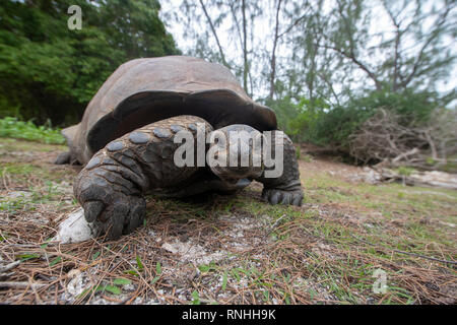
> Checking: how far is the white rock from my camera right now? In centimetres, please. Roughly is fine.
49
